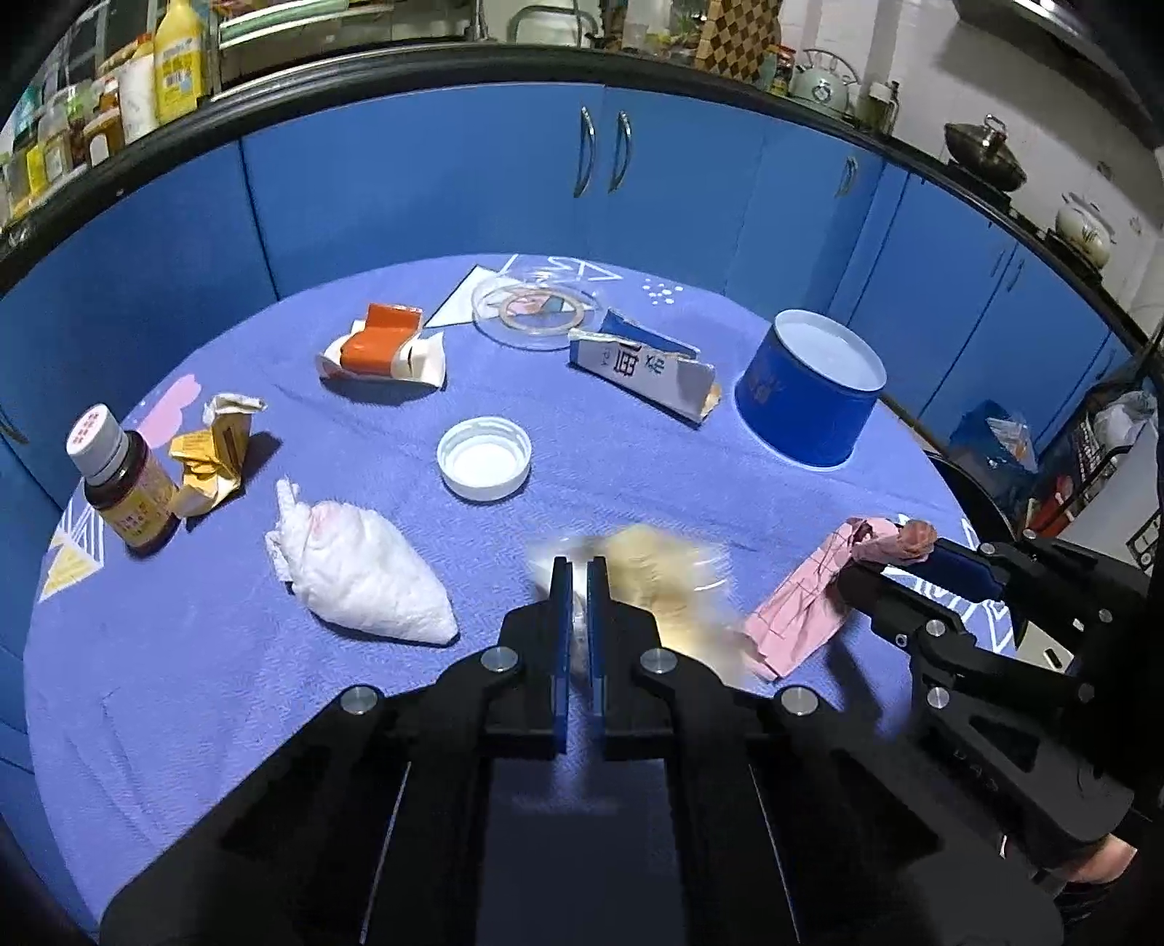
Which side edge of the image, right or left, would the white crumpled tissue reach first if pushed sideways along the shortest route out?
1. left
2. right
1. left
Which way must the camera pan, right or left, for the crumpled yellow carton at pixel (215, 455) to arrive at the middle of the frame?
1. right
2. left
2. left
To push the crumpled yellow carton at pixel (215, 455) off the farther of the photo's left and right edges, which side of it do I poke, left or right?
1. left
2. right
1. left
